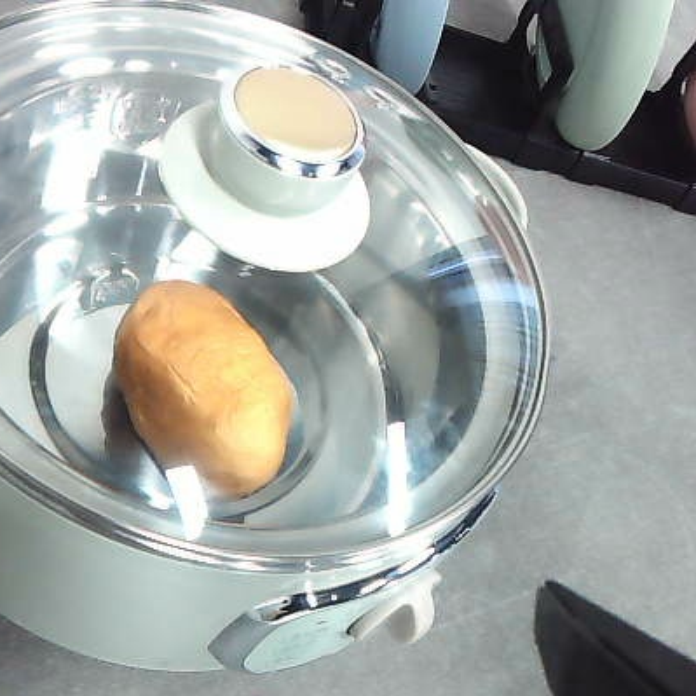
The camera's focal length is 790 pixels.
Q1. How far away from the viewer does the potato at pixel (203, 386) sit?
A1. About 293 mm from the camera.

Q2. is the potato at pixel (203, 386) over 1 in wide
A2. Yes

